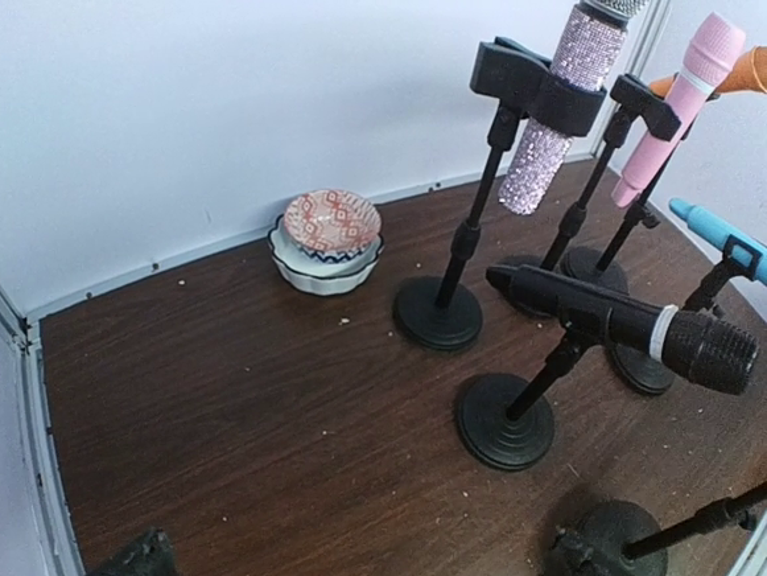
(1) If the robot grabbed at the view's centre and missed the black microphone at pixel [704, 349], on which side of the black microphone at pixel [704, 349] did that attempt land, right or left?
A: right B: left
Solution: B
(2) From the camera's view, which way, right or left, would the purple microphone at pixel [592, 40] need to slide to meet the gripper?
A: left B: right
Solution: A
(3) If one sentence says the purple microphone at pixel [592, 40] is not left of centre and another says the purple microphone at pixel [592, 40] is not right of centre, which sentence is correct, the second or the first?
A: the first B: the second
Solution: A
